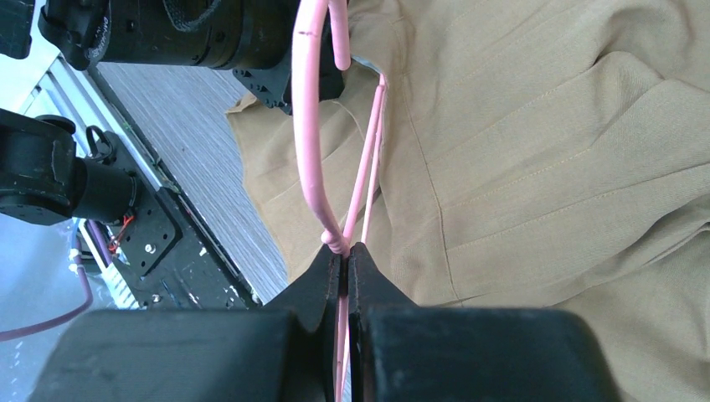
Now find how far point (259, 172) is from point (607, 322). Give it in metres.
Approximately 0.300 m.
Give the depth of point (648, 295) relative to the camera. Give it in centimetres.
21.4 cm, roughly.
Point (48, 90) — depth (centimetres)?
Point (48, 90) sits about 54.2 cm away.
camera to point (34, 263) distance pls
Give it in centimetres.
Its depth is about 47.2 cm.
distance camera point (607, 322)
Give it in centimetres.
21.7 cm from the camera.
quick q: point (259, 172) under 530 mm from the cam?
yes
